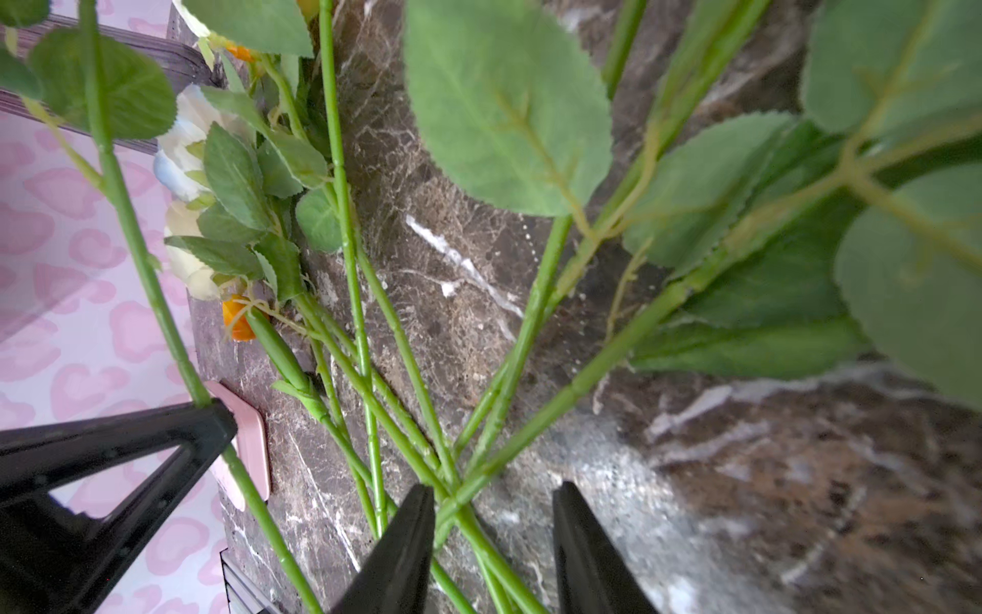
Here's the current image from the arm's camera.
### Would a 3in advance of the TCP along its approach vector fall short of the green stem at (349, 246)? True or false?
true

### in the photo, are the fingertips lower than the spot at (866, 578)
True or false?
false

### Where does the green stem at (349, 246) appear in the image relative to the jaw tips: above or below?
above

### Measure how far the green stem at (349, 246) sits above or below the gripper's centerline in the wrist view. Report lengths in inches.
1.3in up

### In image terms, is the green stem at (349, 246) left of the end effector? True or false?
true

